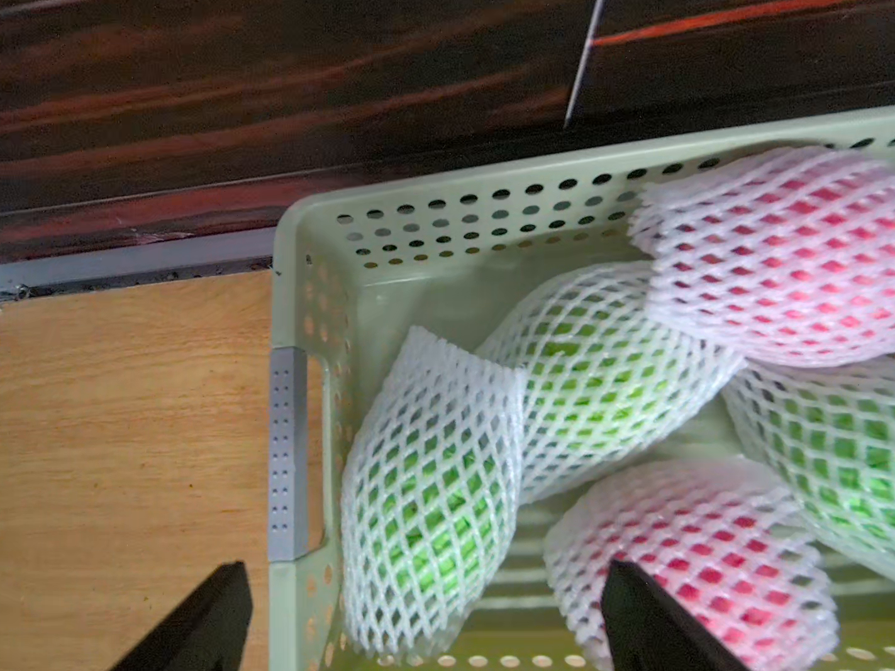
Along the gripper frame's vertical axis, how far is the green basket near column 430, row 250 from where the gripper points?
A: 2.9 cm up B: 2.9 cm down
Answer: A: 2.9 cm up
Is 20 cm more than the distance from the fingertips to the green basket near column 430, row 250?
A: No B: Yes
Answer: B: Yes
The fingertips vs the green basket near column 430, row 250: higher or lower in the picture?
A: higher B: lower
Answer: B: lower
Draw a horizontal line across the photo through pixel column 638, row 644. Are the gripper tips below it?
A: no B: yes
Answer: A: no
